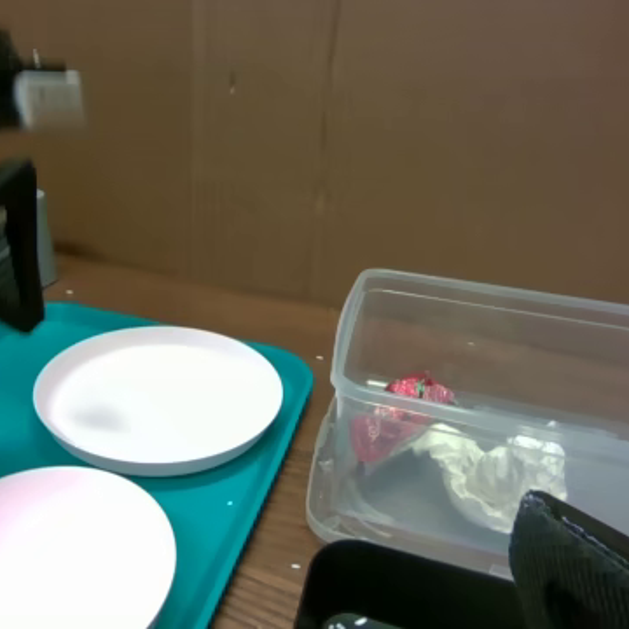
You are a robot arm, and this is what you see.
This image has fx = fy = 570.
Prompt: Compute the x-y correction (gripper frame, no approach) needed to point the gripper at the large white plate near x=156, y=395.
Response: It's 2.6 inches left and 6.8 inches down in the gripper's frame.

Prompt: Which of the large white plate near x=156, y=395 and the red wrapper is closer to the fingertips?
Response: The red wrapper is nearest.

